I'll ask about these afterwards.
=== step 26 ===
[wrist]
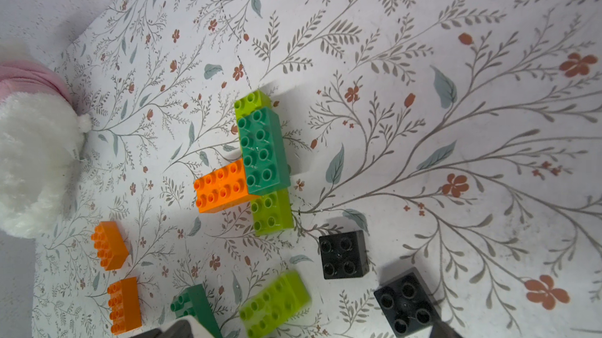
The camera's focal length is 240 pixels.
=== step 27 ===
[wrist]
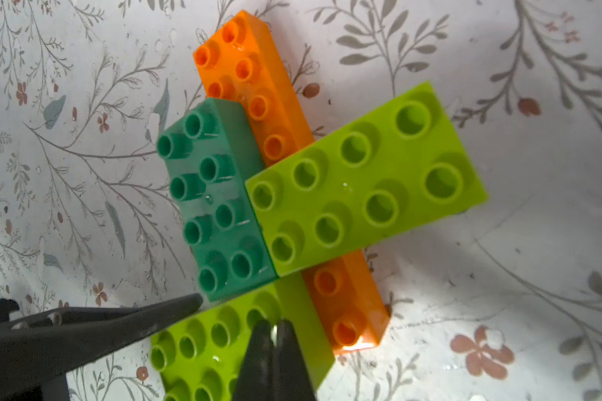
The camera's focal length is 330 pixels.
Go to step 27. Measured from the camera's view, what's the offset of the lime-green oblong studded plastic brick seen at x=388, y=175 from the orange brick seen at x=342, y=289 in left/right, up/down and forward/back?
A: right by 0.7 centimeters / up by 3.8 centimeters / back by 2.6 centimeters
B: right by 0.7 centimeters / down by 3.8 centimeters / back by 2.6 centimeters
A: right by 0.7 centimeters / up by 3.8 centimeters / back by 2.6 centimeters
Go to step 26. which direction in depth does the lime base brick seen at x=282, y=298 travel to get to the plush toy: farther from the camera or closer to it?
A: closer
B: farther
B: farther
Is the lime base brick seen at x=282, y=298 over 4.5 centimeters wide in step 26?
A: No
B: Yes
A: No
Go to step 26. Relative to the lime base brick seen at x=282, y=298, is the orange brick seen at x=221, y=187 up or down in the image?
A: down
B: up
B: up
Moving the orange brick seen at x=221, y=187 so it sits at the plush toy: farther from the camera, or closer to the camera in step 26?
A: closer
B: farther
B: farther
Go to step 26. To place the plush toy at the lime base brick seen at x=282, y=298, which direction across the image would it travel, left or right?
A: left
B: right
B: right
